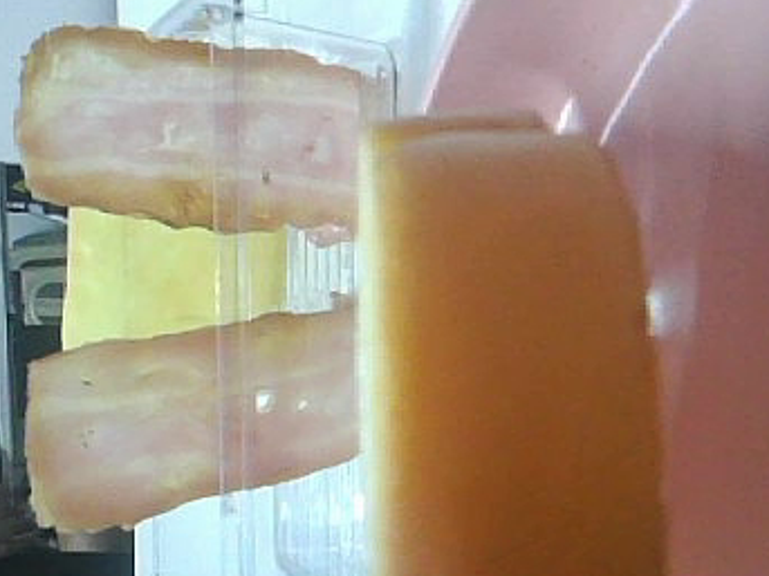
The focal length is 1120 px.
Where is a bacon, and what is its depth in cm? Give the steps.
Position in the image: (173, 131)
Edge pixels: (180, 224), (204, 44)
Span in the image = sqrt((204 - 180)^2 + (224 - 44)^2) = 182 px
Physical span ≈ 4.4 cm
Depth = focal length * physical span / span in the image = 1120 * 4.4 / 182 = 27.1 cm
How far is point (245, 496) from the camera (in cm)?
28.7
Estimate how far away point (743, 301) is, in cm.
16.9
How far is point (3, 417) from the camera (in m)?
2.010
